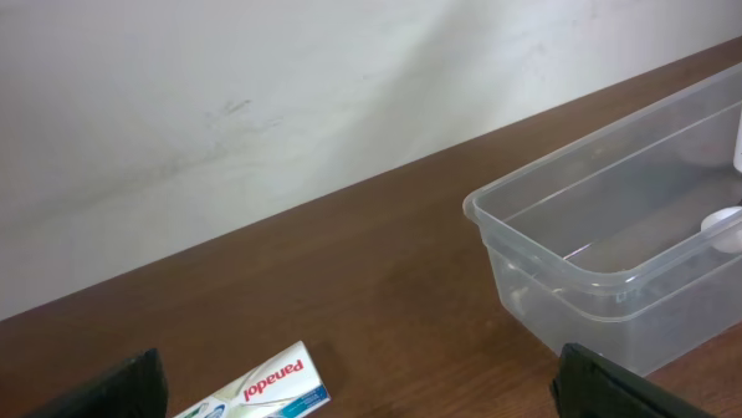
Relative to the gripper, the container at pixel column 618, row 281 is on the right.
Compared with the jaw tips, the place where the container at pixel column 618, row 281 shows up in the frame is higher.
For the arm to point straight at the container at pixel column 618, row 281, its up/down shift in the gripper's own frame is 3.7 cm down.
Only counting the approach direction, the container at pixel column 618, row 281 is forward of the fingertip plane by 9.1 cm.
